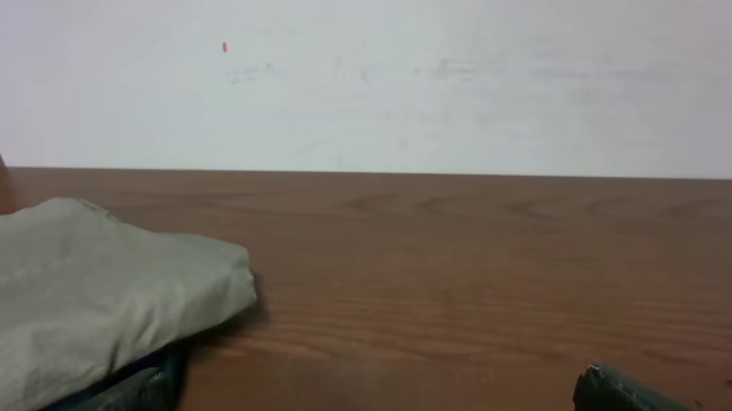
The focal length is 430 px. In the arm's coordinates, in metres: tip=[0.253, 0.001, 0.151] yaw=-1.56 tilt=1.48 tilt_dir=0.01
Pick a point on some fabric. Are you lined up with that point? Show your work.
Fabric: at (79, 290)
Where the gripper would land if it went straight down: below the picture
Gap right in the picture ≈ -0.184 m
Gap up in the picture ≈ 0.149 m
Picture right, in the arm's axes = (cos(yaw), sin(yaw)) = (cos(-1.56), sin(-1.56)) = (0.011, -1.000)
Picture up, in the arm's axes = (-sin(yaw), cos(yaw)) = (1.000, 0.011)
Move = gap right · picture right + gap up · picture up = -0.184 · (0.011, -1.000) + 0.149 · (1.000, 0.011) = (0.147, 0.186) m
Target = tip + move = (0.253, 0.001) + (0.147, 0.186) = (0.400, 0.187) m
Length of the move = √(0.147² + 0.186²) = 0.237 m
Lined up (within 0.02 m)? 0.237 ≥ 0.02, so no
